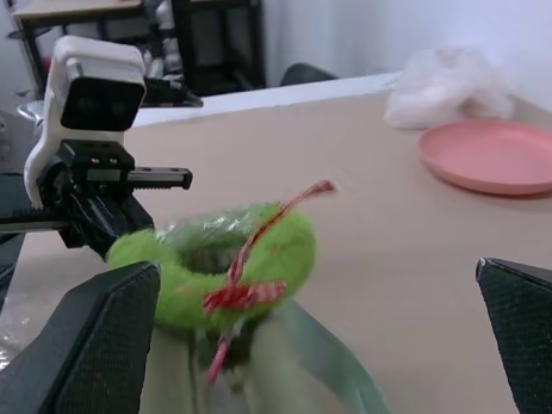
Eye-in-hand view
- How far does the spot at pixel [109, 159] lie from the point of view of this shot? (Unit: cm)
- That's 27.3 cm.
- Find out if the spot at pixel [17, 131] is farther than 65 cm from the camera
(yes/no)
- no
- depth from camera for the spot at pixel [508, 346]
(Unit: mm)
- About 90 mm from the camera.
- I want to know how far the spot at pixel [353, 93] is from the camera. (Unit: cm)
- Around 85.2 cm.
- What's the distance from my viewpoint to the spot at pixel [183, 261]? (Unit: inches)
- 8.2 in, roughly.
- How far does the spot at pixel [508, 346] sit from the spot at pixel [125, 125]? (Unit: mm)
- About 251 mm.
